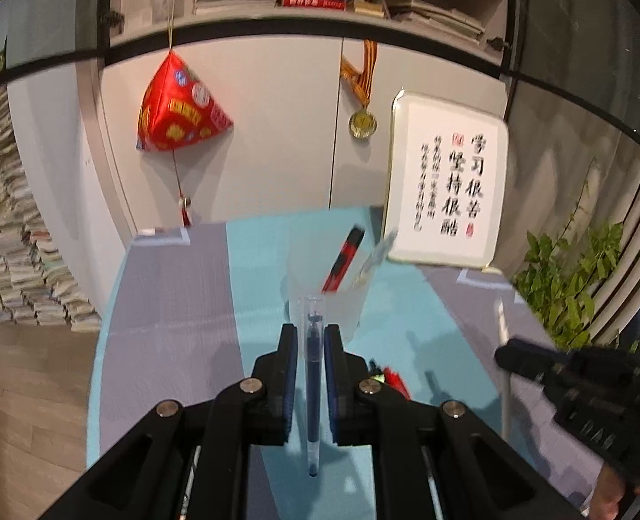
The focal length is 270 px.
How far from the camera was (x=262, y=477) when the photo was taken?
169 millimetres

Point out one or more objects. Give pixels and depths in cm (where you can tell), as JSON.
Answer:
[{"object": "dark blue pen", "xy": [313, 374]}, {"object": "frosted pen cup", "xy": [330, 299]}, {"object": "medal", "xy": [362, 120], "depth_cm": 55.6}, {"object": "red hanging ornament", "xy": [178, 112], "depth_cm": 34.6}, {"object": "red-black pen", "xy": [344, 259], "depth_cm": 24.9}]

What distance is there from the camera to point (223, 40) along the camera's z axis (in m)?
0.38

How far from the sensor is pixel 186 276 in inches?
12.98

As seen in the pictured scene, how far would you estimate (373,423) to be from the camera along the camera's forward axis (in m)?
0.06

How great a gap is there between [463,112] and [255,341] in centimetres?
40.6

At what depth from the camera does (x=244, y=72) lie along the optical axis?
0.43m

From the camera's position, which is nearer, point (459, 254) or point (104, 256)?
point (459, 254)

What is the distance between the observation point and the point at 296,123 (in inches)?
21.22

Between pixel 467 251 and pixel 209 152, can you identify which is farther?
pixel 209 152

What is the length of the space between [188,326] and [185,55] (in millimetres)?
497

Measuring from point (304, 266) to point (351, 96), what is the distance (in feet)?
1.53

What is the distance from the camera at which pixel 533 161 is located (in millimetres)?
612

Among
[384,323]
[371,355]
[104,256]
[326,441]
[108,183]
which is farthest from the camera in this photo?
[104,256]

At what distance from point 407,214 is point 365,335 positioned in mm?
175

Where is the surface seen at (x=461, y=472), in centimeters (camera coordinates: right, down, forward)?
(3.1, 4.5, 3.9)

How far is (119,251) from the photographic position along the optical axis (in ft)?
1.81

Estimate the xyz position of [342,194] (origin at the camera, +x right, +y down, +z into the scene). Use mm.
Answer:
(57, -171, 694)
